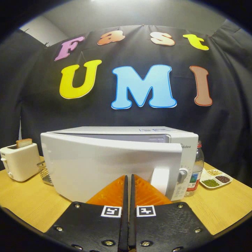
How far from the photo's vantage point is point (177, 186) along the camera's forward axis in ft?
0.75

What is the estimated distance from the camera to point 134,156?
0.474 feet

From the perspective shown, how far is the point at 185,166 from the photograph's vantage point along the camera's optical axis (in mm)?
221

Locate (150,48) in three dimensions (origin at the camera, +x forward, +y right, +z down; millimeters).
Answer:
(572, 153, -585)

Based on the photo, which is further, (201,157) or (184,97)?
(184,97)

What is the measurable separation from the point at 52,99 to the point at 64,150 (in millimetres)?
637

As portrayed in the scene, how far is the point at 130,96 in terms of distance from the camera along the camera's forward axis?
0.58m

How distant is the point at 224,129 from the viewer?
1.728 ft

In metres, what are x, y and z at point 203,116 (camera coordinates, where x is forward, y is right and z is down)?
(0.550, 0.440, -0.069)

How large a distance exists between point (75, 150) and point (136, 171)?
0.351ft

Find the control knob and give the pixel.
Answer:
[183,173]

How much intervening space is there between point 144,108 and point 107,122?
20.6 centimetres

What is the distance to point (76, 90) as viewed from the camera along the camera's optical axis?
24.16 inches

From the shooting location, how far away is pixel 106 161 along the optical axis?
0.514 ft

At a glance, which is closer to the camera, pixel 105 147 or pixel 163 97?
pixel 105 147

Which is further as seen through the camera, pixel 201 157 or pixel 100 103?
pixel 100 103

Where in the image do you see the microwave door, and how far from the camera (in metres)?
[111, 168], 0.155 metres

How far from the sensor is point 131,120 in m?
0.58

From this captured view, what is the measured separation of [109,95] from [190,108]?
0.45 m
